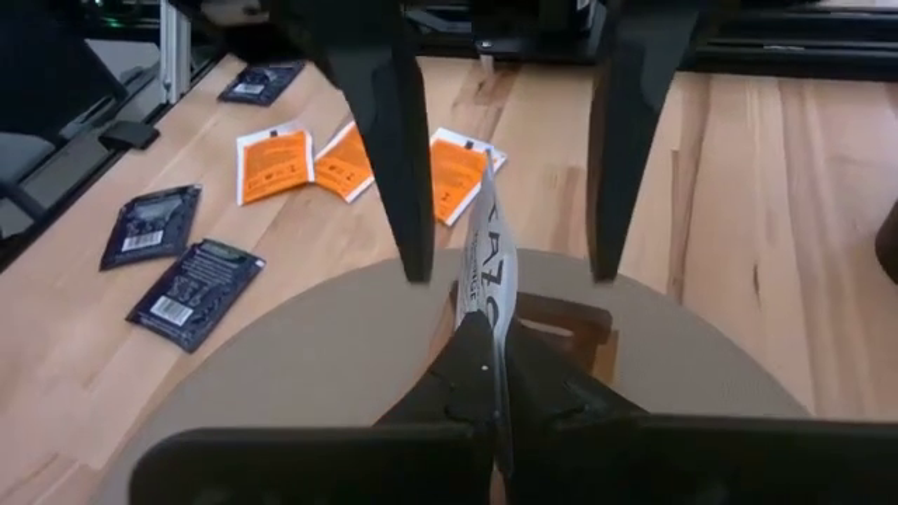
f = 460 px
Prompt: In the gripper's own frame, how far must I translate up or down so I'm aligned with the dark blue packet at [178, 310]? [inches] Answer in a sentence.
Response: The TCP, moving up or down in gripper coordinates to center on the dark blue packet at [178, 310], needs to go 3.3 inches down.

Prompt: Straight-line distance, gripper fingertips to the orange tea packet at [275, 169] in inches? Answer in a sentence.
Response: The fingertips are 12.4 inches from the orange tea packet at [275, 169].

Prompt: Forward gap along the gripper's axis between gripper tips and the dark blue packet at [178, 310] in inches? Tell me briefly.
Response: Something like 6.7 inches.

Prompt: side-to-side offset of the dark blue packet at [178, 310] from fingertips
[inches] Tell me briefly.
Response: Around 7.3 inches to the left.

